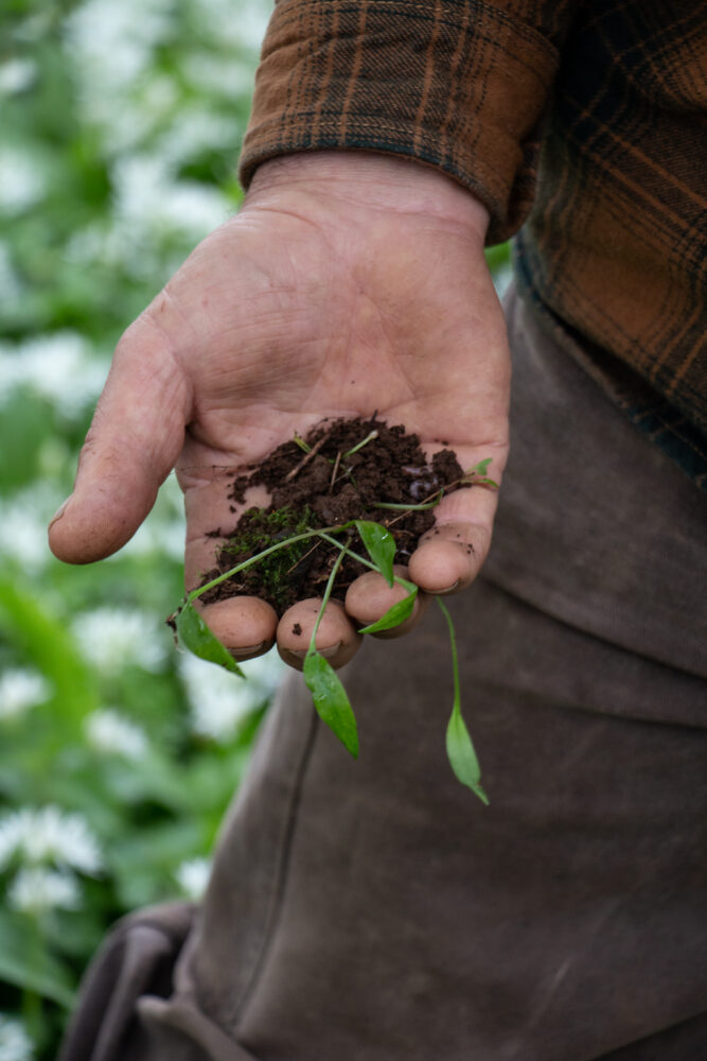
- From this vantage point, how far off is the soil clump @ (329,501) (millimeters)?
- Roughly 462mm.
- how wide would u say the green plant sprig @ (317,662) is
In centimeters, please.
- The green plant sprig @ (317,662): about 7.9cm.
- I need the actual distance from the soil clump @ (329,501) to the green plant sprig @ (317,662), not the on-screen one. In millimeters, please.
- Roughly 70mm.
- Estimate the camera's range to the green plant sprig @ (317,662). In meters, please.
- 0.408m or so.
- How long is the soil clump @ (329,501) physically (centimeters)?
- Roughly 8.6cm at its longest.
